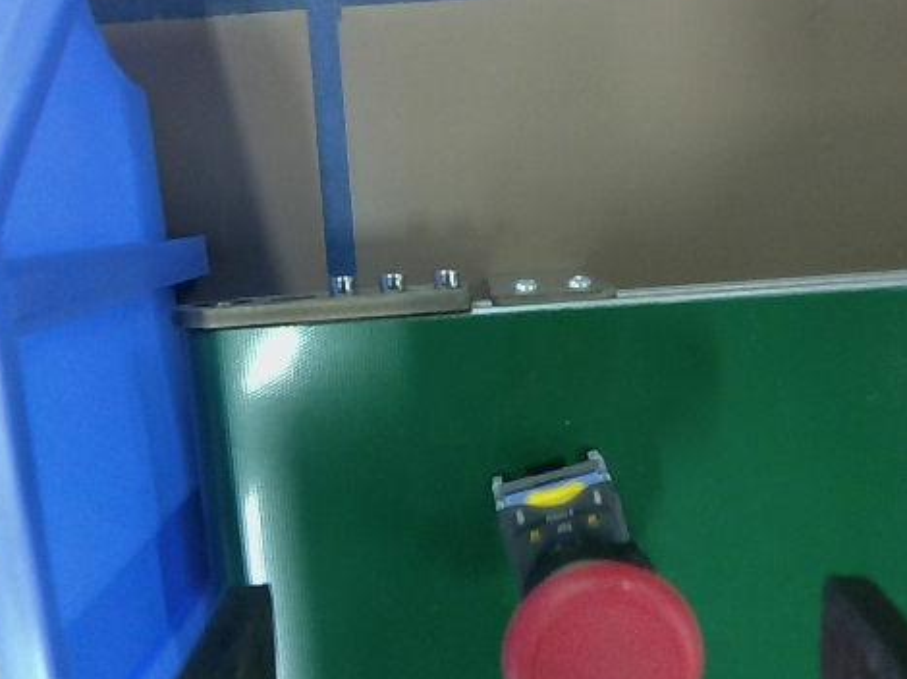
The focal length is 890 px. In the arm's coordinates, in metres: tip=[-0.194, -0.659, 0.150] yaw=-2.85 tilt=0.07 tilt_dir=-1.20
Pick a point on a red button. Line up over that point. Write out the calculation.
Red button: pixel (604, 654)
Spot straight below the gripper: (521, 482)
Gap right in the image: about 0.016 m
Gap up in the image: about -0.024 m
Image right, in the arm's axes = (cos(yaw), sin(yaw)) = (cos(-2.85), sin(-2.85)) = (-0.958, -0.287)
Image up, in the arm's axes = (-sin(yaw), cos(yaw)) = (0.287, -0.958)
Move = gap right * image right + gap up * image up = 0.016 * (-0.958, -0.287) + (-0.024) * (0.287, -0.958) = (-0.022, 0.018) m
New position = tip + move = (-0.194, -0.659) + (-0.022, 0.018) = (-0.216, -0.641) m
Distance to move = sqrt((-0.022)^2 + 0.018^2) = 0.028 m
Lined up before moving (within 0.02 m)? 0.028 >= 0.02, so no
